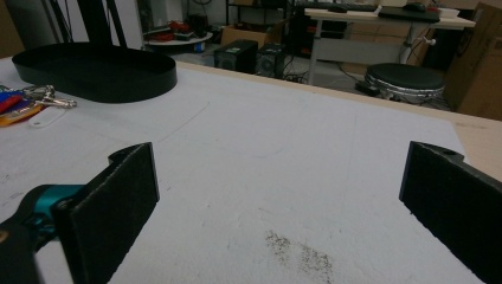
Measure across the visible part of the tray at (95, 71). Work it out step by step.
Actual span ≈ 25.3 cm
Edge pixels: (18, 72), (175, 72)
Apparent span = 175 - 18 = 157 px
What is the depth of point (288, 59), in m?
2.762
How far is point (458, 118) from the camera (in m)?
0.409
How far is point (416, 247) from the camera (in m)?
0.190
